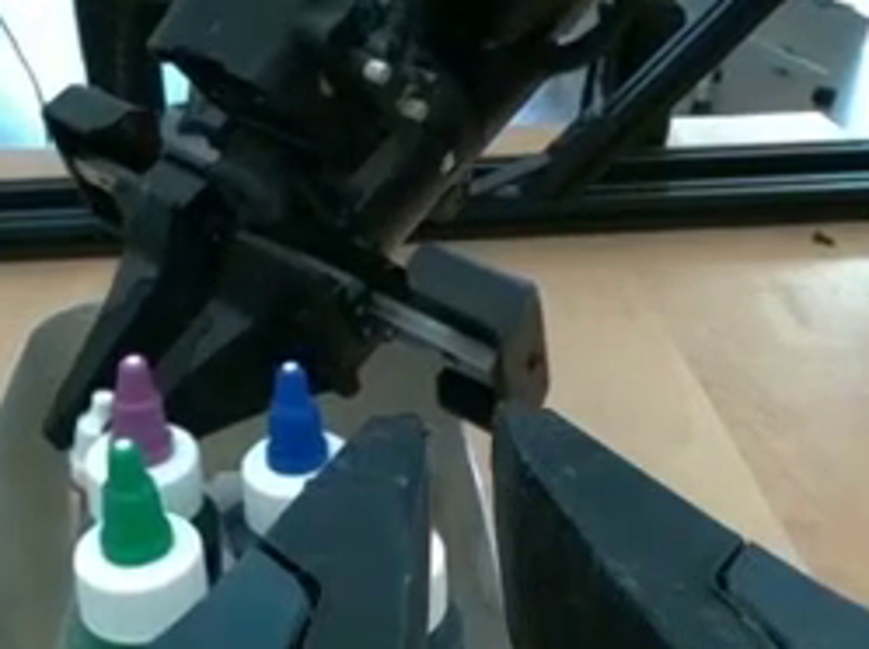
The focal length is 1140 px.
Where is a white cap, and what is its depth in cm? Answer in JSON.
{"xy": [137, 598], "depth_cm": 22.7}
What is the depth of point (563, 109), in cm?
77.8
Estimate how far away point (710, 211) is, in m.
0.599
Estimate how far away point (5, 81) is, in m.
3.312
